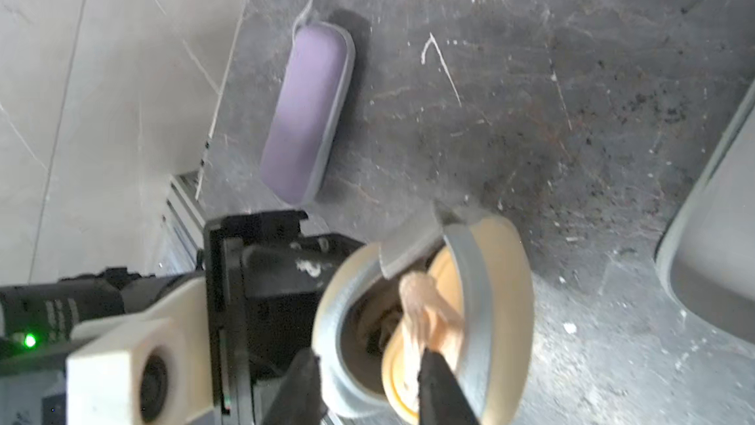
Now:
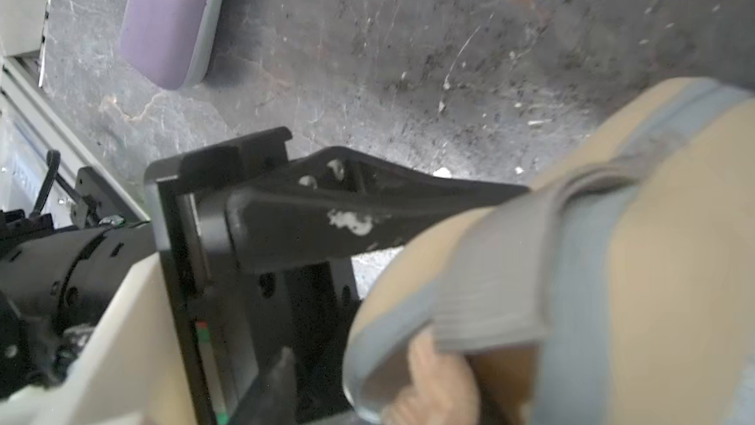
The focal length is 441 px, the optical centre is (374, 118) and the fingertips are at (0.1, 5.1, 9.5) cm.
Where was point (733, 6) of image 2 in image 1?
[715, 149]
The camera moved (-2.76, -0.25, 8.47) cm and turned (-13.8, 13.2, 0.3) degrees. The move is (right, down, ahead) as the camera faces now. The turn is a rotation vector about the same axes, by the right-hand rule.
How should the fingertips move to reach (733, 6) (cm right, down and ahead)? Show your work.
Match in image 1: (715, 149)
Lens distortion: small
With the camera's turn undone = (715, 149) rotated by (13.8, -13.2, -0.3) degrees = (578, 43)
Parallax in x = 578 − 733 = -155 px
Pixels from centre = 578 − 374 = 204 px
Depth = (focal length × move right − pixels from centre × move ahead) / parallax = (441 × (-2.76) − 204 × 8.47) / (-155) = (-1217.16 − 1727.88) / (-155) = -2945.04 / (-155) = 19.0 cm
Right of the camera ≈ 15.5 cm
Down from the camera ≈ -4.5 cm
Offset = (right, down, depth) − fingertips = (15.5, -4.5, 19.0) − (0.1, 5.1, 9.5) = (15.4, -9.6, 9.5) cm
If I closed now, would that point be between the fingertips? no
